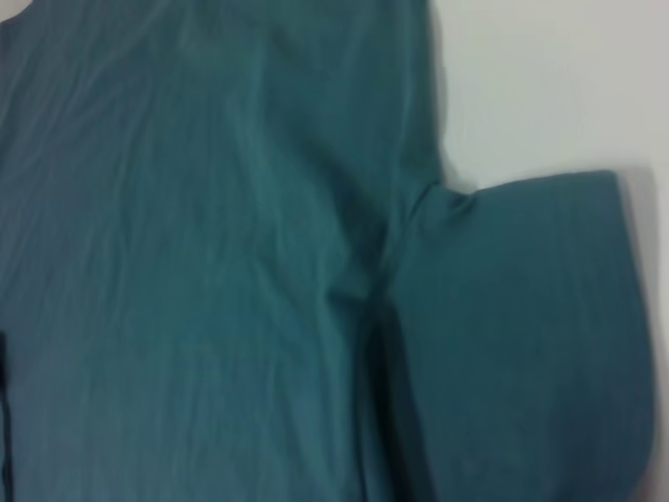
Compute the depth of point column 573, row 143 in camera coordinates.
[A] 438 millimetres [B] 135 millimetres [C] 243 millimetres [D] 75 millimetres
[C] 243 millimetres
How far does the camera sit from point column 576, row 362?
[A] 88 millimetres [B] 56 millimetres [C] 216 millimetres [D] 138 millimetres
[C] 216 millimetres
is point column 487, row 22 closer than 700 millimetres to the camera
[A] No [B] Yes
[B] Yes
Give me the range from the camera to point column 130, row 404.
[A] 371 millimetres [B] 118 millimetres [C] 209 millimetres [D] 67 millimetres
[A] 371 millimetres
whats closer to the camera point column 45, row 436 or point column 615, row 67
[A] point column 45, row 436 [B] point column 615, row 67
[B] point column 615, row 67
Could you estimate how far point column 582, row 393 is from the camera?
[A] 128 millimetres [B] 212 millimetres
[B] 212 millimetres
If you stretched a string from point column 130, row 404 straight to point column 45, row 436, how long would it be?
[A] 91 millimetres [B] 43 millimetres
[A] 91 millimetres
